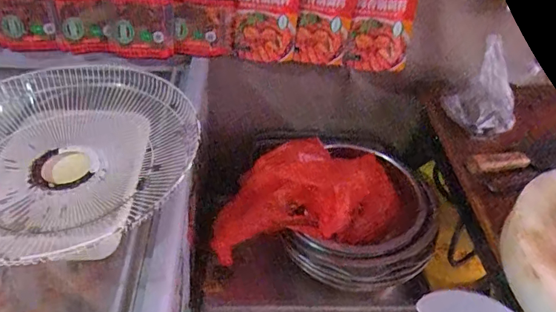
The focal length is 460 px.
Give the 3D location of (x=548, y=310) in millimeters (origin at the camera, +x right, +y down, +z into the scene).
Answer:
(404, 230, 716)

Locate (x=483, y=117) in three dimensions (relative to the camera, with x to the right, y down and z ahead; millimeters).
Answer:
(446, -85, 1012)

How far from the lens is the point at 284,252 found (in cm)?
106.3

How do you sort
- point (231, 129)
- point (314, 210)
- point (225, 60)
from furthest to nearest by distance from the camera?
point (231, 129)
point (225, 60)
point (314, 210)

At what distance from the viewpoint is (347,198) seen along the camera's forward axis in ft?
3.360

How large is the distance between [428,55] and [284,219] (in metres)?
0.520

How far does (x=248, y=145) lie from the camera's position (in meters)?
1.341

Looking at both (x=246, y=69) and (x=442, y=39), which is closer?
(x=442, y=39)

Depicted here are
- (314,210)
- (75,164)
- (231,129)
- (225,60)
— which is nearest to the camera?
(75,164)

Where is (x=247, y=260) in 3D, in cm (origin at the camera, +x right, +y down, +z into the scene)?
(-7.1, 23.9, 107.2)

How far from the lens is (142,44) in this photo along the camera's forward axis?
1104 millimetres

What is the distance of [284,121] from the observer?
131.9 centimetres

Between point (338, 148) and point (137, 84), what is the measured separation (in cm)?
53.6

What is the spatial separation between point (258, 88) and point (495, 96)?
570 mm

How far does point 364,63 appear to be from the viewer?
110.8 cm

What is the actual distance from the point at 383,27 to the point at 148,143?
60.0cm

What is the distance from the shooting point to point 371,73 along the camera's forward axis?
3.757 feet

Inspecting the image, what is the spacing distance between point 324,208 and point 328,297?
0.724 ft

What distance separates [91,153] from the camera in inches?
30.82

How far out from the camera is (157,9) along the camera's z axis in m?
1.018

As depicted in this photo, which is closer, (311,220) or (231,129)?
(311,220)

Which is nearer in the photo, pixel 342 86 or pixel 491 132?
pixel 491 132

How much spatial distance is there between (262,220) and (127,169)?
38.6 cm
